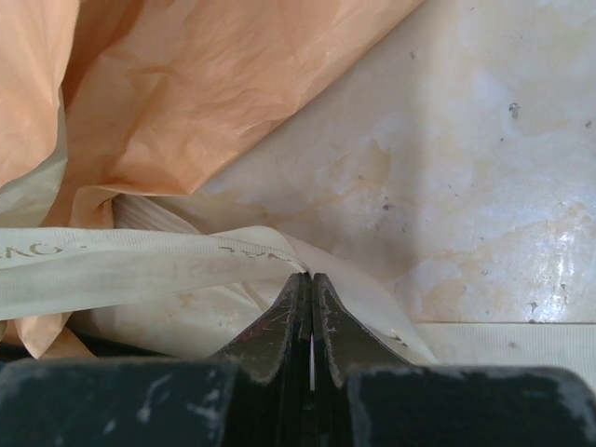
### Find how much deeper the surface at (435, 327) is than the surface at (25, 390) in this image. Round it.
0.13 m.

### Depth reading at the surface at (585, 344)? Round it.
0.15 m.

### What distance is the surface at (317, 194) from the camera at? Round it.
0.18 m.

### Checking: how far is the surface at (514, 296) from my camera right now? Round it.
0.15 m.

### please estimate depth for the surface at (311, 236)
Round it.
0.18 m.

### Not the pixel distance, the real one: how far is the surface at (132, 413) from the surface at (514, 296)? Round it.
0.16 m.

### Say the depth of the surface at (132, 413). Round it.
0.03 m.

